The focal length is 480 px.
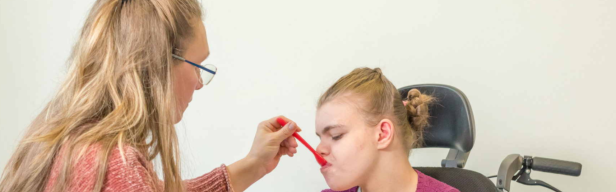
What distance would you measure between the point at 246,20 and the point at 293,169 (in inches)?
22.3

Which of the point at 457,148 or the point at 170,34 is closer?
the point at 170,34

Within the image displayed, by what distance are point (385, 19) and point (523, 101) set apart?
0.49 metres

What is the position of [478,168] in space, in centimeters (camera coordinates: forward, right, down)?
(153, 54, 23)

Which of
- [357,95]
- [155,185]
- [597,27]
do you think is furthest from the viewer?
[597,27]

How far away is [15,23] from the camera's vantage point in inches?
74.7

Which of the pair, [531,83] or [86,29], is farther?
[531,83]

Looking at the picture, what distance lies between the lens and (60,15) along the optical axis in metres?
1.88

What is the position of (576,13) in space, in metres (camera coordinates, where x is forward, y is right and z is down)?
(1.41, 0.78, -0.24)

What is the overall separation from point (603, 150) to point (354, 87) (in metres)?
0.81

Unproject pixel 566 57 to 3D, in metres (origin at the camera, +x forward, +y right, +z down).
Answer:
(1.43, 0.76, -0.11)

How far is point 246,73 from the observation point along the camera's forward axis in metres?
1.74

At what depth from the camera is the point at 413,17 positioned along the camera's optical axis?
153 centimetres

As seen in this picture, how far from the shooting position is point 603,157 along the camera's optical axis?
1.43 meters

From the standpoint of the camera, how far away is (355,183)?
3.80 ft

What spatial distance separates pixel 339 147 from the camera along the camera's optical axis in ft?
3.74

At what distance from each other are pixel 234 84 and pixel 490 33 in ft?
2.91

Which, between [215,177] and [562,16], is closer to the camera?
[215,177]

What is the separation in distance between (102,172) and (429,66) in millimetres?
1074

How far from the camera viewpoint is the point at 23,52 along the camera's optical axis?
1905mm

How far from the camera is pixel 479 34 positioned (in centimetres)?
148

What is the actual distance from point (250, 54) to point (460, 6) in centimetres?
73

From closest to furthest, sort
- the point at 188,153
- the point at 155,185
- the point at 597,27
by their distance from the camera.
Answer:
the point at 155,185 < the point at 597,27 < the point at 188,153
